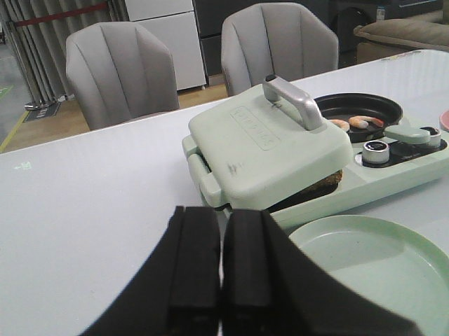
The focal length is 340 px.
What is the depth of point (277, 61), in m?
1.44
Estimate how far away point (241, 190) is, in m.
0.40
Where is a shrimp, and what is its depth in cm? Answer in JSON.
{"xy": [359, 122], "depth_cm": 56.9}
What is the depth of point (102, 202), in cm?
58.8
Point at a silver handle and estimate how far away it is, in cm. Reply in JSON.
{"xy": [276, 87], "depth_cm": 48.4}
